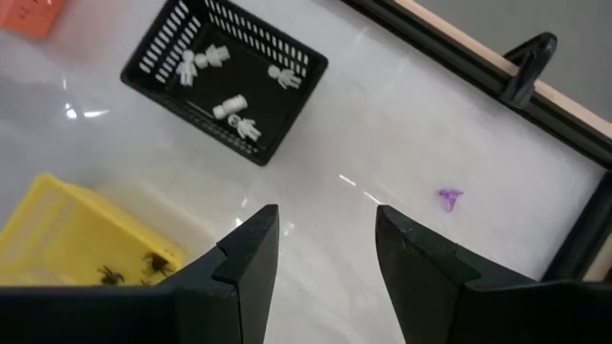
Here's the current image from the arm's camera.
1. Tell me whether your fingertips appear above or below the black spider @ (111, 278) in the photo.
Above
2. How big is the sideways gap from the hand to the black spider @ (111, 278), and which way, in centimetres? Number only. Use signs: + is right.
-20.9
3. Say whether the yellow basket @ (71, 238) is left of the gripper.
Yes
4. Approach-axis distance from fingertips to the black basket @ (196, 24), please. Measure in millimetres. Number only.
252
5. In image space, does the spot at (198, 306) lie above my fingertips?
No
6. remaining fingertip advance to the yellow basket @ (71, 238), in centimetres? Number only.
17.9
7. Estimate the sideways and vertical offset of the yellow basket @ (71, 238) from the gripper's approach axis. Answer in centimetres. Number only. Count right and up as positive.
-25.2, -12.2
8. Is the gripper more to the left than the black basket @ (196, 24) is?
No
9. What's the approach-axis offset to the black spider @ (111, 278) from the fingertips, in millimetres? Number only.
162
